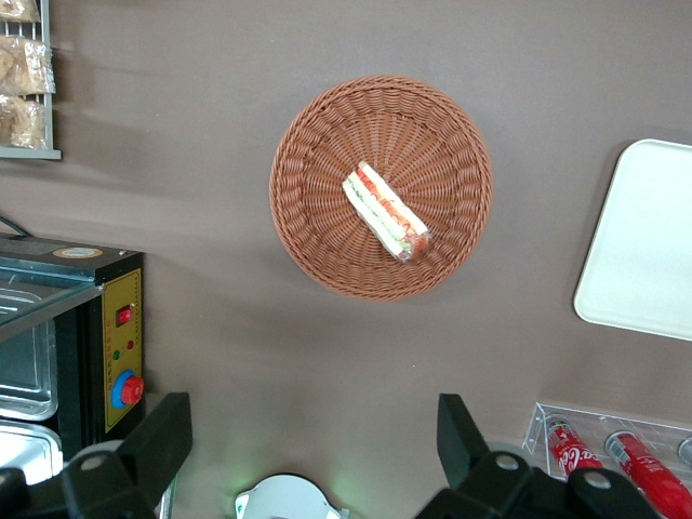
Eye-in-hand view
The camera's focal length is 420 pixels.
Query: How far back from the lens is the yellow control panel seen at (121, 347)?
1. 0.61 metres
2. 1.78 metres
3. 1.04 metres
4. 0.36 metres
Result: 1. 0.61 metres
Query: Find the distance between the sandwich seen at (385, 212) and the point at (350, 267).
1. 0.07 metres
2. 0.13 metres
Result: 2. 0.13 metres
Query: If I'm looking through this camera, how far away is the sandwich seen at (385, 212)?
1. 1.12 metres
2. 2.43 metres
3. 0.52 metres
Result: 3. 0.52 metres
